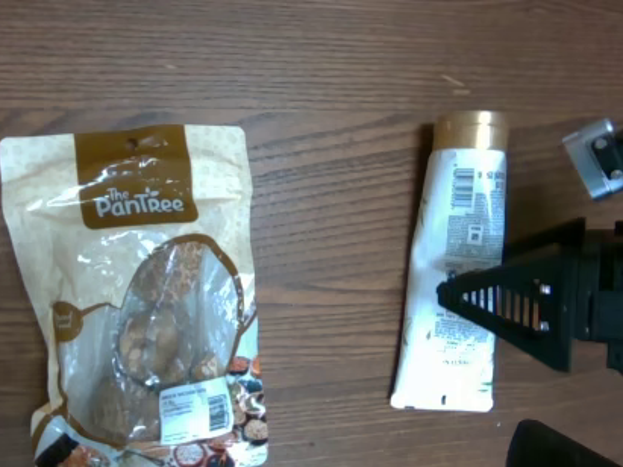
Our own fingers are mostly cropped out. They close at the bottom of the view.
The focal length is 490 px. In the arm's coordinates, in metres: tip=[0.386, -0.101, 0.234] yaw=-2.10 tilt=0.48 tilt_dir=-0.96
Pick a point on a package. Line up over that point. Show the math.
Package: pixel (128, 199)
Spot straight below the gripper: (164, 318)
Gap right in the image ≈ -0.023 m
Gap up in the image ≈ 0.073 m
Image right, in the arm's axes = (cos(yaw), sin(yaw)) = (cos(-2.10), sin(-2.10)) = (-0.505, -0.863)
Image up, in the arm's axes = (-sin(yaw), cos(yaw)) = (0.863, -0.505)
Move = gap right × image right + gap up × image up = -0.023 × (-0.505, -0.863) + 0.073 × (0.863, -0.505) = (0.075, -0.017) m
Target = tip + move = (0.386, -0.101) + (0.075, -0.017) = (0.461, -0.118) m
Distance to move = √(0.075² + (-0.017)²) = 0.077 m
Already lined up (within 0.02 m)? 0.077 ≥ 0.02, so no
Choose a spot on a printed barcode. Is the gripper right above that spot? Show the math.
Printed barcode: pixel (461, 173)
Spot straight below the gripper: (164, 318)
Gap right in the image ≈ 0.194 m
Gap up in the image ≈ 0.097 m
Image right, in the arm's axes = (cos(yaw), sin(yaw)) = (cos(-2.10), sin(-2.10)) = (-0.505, -0.863)
Image up, in the arm's axes = (-sin(yaw), cos(yaw)) = (0.863, -0.505)
Move = gap right × image right + gap up × image up = 0.194 × (-0.505, -0.863) + 0.097 × (0.863, -0.505) = (-0.014, -0.216) m
Target = tip + move = (0.386, -0.101) + (-0.014, -0.216) = (0.372, -0.317) m
Distance to move = √((-0.014)² + (-0.216)²) = 0.216 m
Lined up (within 0.02 m)? 0.216 ≥ 0.02, so no
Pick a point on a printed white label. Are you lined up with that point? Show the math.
Printed white label: pixel (196, 404)
Spot straight below the gripper: (164, 318)
Gap right in the image ≈ 0.020 m
Gap up in the image ≈ -0.054 m
Image right, in the arm's axes = (cos(yaw), sin(yaw)) = (cos(-2.10), sin(-2.10)) = (-0.505, -0.863)
Image up, in the arm's axes = (-sin(yaw), cos(yaw)) = (0.863, -0.505)
Move = gap right × image right + gap up × image up = 0.020 × (-0.505, -0.863) + (-0.054) × (0.863, -0.505) = (-0.057, 0.010) m
Target = tip + move = (0.386, -0.101) + (-0.057, 0.010) = (0.329, -0.091) m
Distance to move = √((-0.057)² + 0.010²) = 0.058 m
Lined up (within 0.02 m)? 0.058 ≥ 0.02, so no
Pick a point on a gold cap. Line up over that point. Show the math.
Gold cap: pixel (475, 128)
Spot straight below the gripper: (164, 318)
Gap right in the image ≈ 0.203 m
Gap up in the image ≈ 0.128 m
Image right, in the arm's axes = (cos(yaw), sin(yaw)) = (cos(-2.10), sin(-2.10)) = (-0.505, -0.863)
Image up, in the arm's axes = (-sin(yaw), cos(yaw)) = (0.863, -0.505)
Move = gap right × image right + gap up × image up = 0.203 × (-0.505, -0.863) + 0.128 × (0.863, -0.505) = (0.008, -0.240) m
Target = tip + move = (0.386, -0.101) + (0.008, -0.240) = (0.394, -0.341) m
Distance to move = √(0.008² + (-0.240)²) = 0.240 m
Already lined up (within 0.02 m)? 0.240 ≥ 0.02, so no
